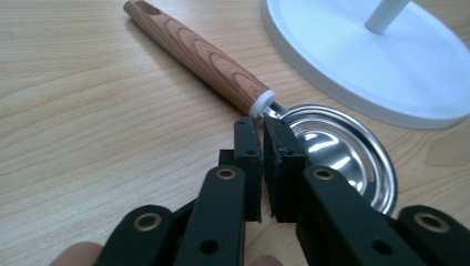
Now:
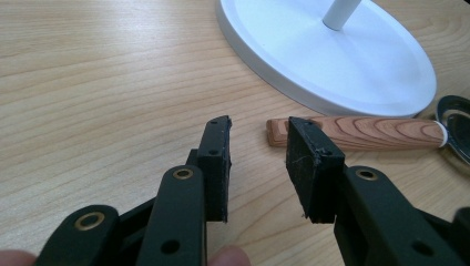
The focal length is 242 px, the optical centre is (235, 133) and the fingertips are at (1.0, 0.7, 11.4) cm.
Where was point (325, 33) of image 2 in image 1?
[368, 37]
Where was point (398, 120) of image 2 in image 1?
[442, 123]
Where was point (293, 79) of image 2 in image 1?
[341, 83]
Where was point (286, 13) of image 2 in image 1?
[329, 18]
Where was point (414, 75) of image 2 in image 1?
[458, 78]
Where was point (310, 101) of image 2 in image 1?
[358, 104]
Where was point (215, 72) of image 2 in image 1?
[268, 78]
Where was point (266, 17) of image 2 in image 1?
[311, 22]
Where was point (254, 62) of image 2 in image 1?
[303, 68]
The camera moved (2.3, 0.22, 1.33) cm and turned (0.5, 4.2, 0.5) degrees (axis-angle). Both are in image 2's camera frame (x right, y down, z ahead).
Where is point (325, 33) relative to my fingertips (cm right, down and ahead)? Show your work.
Same point in image 1: (368, 37)
Lens distortion: small
Corrected for the turn = (368, 37) rotated by (-0.5, -4.2, -0.5) degrees = (345, 42)
Shift in x = 345 - 325 = 20 px
Pixels from centre = 345 - 235 = 110 px
Depth = (focal length * move right - pixels from centre * move ahead) / shift = (242 * 2.3 - 110 * 1.33) / 20 = (556.6 - 146.3) / 20 = 410.3 / 20 = 20.5 cm
Right of the camera ~ 7.8 cm
Down from the camera ~ -8.6 cm
Offset = (right, down, depth) - fingertips = (7.8, -8.6, 20.5) - (1.0, 0.7, 11.4) = (6.8, -9.3, 9.1) cm
If I closed now, would that point be between the fingertips? no
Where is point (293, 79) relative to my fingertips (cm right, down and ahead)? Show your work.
Same point in image 1: (341, 83)
Lens distortion: small
Corrected for the turn = (341, 83) rotated by (-0.5, -4.2, -0.5) degrees = (320, 86)
Shift in x = 320 - 293 = 27 px
Pixels from centre = 320 - 235 = 85 px
Depth = (focal length * move right - pixels from centre * move ahead) / shift = (242 * 2.3 - 85 * 1.33) / 27 = (556.6 - 113.05) / 27 = 443.55 / 27 = 16.4 cm
Right of the camera = (x - centre x) * depth / focal length = (293 - 235) * 16.4 / 242 = 3.9 cm
Down from the camera = (y - centre y) * depth / focal length = (79 - 133) * 16.4 / 242 = -3.7 cm
Offset = (right, down, depth) - fingertips = (3.9, -3.7, 16.4) - (1.0, 0.7, 11.4) = (2.9, -4.4, 5.0) cm
If I closed now, would that point be between the fingertips? no
